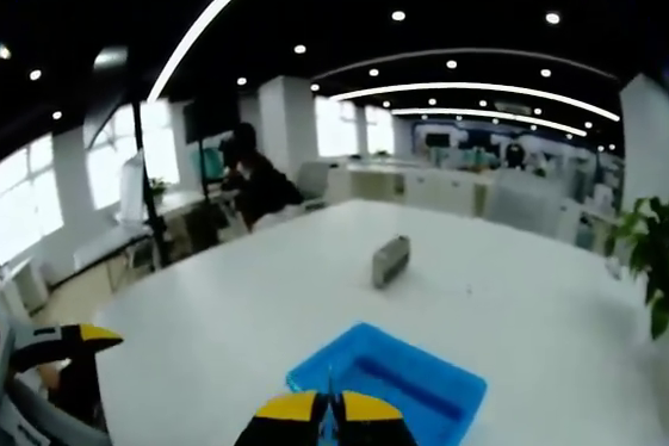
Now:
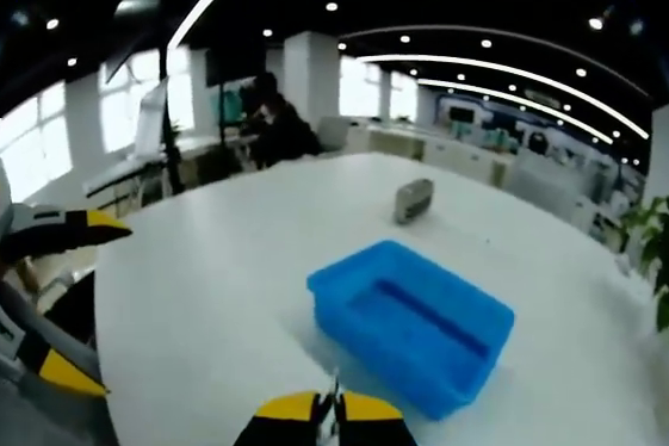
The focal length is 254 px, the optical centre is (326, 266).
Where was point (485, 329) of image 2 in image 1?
[460, 396]
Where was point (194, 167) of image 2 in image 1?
[183, 224]
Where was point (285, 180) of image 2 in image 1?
[266, 247]
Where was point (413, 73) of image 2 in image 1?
[386, 105]
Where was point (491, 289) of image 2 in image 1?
[472, 344]
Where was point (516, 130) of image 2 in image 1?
[492, 144]
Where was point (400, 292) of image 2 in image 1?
[378, 368]
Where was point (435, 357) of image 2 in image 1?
[412, 427]
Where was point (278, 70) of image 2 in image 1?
[255, 119]
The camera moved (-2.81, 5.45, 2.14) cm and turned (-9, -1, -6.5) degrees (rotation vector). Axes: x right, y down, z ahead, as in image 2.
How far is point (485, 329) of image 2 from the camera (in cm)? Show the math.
In image 1: (460, 396)
Lens distortion: too large to triangulate
Depth by eye ≈ 21.2 cm
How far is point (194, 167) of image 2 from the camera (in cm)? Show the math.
In image 1: (183, 224)
Lens distortion: too large to triangulate
Depth by eye ≈ 239.6 cm
